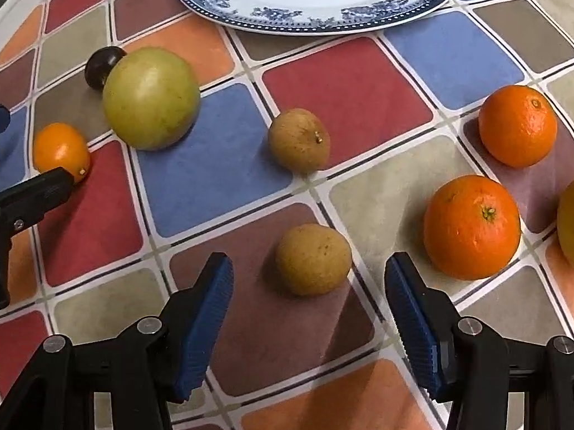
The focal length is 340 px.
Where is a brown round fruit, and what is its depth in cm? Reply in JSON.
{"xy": [313, 258], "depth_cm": 11.7}
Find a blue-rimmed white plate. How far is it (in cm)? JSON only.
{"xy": [303, 21], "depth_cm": 18.1}
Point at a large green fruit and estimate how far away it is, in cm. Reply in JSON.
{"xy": [151, 98], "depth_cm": 13.6}
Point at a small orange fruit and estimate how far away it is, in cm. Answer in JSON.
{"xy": [61, 151], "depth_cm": 14.1}
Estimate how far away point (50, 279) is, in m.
0.14
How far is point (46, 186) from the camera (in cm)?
11.9
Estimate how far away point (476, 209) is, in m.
0.11
